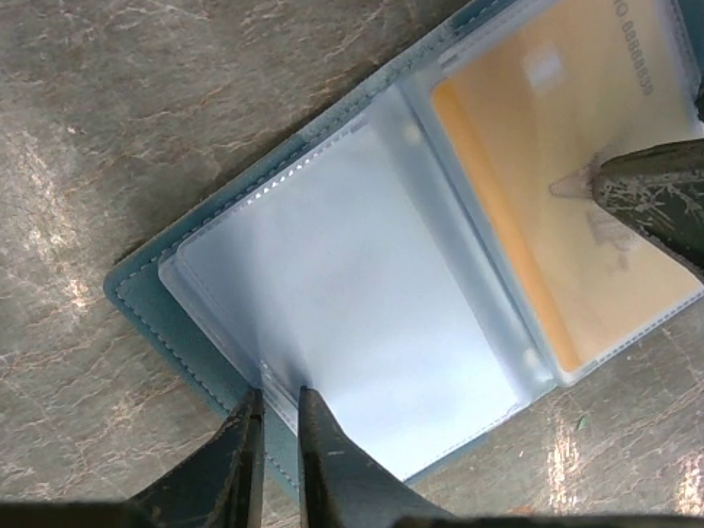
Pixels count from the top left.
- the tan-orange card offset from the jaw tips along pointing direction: 5.0cm
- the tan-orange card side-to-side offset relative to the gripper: right by 7.3cm
